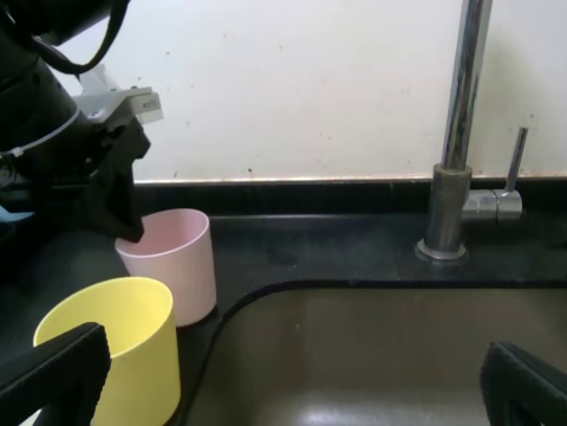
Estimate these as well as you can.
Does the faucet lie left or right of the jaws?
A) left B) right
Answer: B
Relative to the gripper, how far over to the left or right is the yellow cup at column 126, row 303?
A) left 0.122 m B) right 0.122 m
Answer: A
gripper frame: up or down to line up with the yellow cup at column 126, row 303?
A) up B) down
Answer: B
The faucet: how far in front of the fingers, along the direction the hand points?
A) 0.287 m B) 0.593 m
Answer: A
